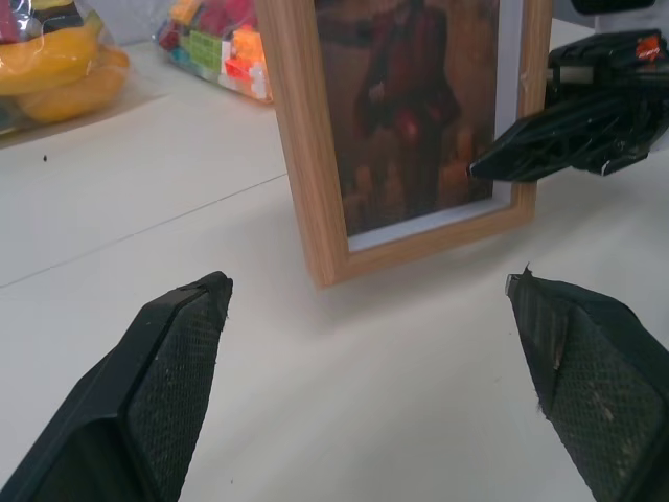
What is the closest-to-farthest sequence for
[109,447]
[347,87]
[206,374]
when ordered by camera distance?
[109,447]
[206,374]
[347,87]

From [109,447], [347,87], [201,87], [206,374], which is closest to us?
[109,447]

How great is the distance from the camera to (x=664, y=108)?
0.567 ft

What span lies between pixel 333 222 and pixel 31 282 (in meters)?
0.215

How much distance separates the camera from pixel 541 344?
8.7cm

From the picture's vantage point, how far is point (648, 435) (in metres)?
0.058

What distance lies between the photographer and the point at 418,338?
0.217 metres

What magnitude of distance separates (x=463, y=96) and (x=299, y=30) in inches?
3.19

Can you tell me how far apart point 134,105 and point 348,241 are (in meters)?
0.389

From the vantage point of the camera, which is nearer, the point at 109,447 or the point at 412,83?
the point at 109,447

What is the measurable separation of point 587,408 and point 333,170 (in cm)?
12.3

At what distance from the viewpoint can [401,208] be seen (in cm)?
19.7

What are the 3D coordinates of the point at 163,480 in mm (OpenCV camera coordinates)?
(-27, 37, 65)

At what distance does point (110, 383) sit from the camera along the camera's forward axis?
0.060m

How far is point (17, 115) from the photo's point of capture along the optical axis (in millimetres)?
383

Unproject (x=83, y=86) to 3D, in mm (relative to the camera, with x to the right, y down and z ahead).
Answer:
(-249, -165, 403)

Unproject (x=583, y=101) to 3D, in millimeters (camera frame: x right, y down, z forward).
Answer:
(108, -66, 177)

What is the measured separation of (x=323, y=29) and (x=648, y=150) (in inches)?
6.04

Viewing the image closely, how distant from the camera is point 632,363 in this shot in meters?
0.061

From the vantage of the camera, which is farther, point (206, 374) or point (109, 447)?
point (206, 374)

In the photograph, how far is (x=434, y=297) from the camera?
0.771ft

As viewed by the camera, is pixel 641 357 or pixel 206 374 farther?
pixel 206 374

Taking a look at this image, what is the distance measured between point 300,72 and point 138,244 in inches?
7.65
